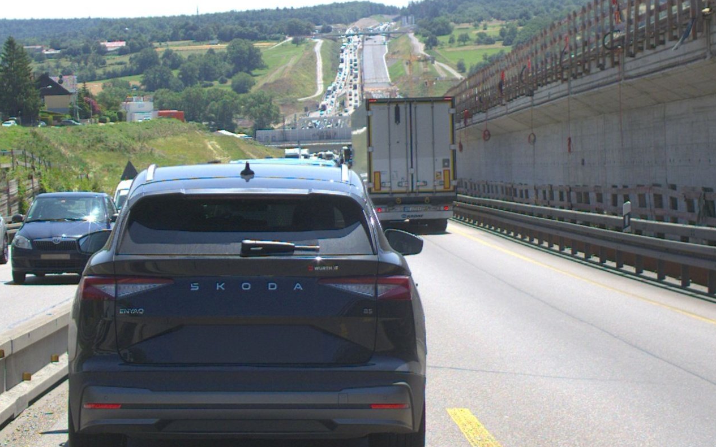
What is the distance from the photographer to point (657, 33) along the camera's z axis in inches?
1794

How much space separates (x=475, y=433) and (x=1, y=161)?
58097mm

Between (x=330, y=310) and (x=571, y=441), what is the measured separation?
10.1ft

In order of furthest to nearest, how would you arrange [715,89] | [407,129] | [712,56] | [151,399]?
[407,129] → [715,89] → [712,56] → [151,399]

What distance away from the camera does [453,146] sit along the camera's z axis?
56.4 metres

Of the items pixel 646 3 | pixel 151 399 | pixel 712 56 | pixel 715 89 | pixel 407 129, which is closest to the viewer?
pixel 151 399

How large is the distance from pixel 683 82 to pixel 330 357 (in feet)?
121

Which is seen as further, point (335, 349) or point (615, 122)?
point (615, 122)

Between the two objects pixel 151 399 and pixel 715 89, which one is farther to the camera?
pixel 715 89

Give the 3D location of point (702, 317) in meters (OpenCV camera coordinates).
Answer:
(3.98, 1.08, 22.62)

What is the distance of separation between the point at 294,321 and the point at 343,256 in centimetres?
37

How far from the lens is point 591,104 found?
6049 cm

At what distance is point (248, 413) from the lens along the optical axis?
8.81m

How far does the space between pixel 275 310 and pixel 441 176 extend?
47.6m

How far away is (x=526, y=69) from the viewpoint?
75.6 m

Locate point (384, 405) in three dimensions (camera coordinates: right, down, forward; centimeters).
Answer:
(12, 83, 890)

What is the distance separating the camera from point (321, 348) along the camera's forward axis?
893 cm

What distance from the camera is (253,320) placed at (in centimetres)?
886

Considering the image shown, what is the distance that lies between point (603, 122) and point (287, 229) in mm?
54081

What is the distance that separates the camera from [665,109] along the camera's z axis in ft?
167

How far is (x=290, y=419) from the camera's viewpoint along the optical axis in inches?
346

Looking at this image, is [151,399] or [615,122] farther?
[615,122]

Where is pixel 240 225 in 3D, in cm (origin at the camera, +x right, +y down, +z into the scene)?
(-55, 1, 902)
